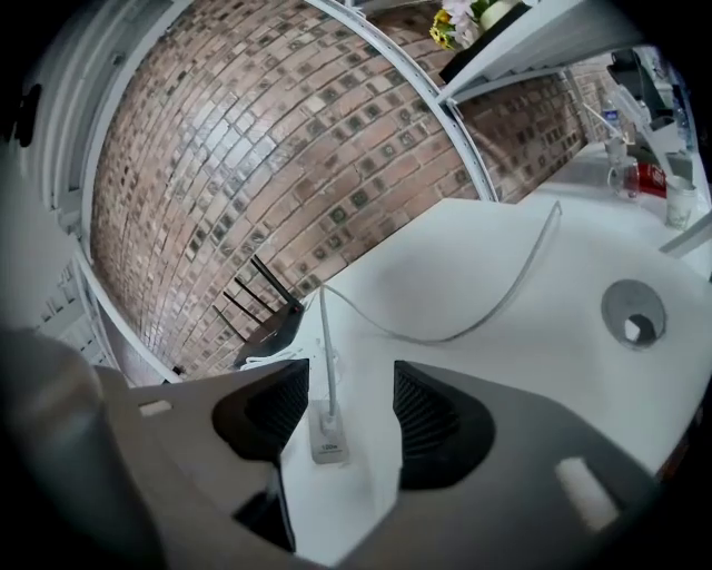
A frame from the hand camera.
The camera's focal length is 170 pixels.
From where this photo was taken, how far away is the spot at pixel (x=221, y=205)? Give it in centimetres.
45.2
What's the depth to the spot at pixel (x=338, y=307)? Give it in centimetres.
36.3
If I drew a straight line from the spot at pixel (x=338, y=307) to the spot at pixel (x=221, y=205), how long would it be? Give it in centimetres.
52.7
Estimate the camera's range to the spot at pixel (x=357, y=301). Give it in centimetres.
33.2
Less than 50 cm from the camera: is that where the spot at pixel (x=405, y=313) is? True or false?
true
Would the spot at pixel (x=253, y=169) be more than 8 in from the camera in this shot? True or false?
true
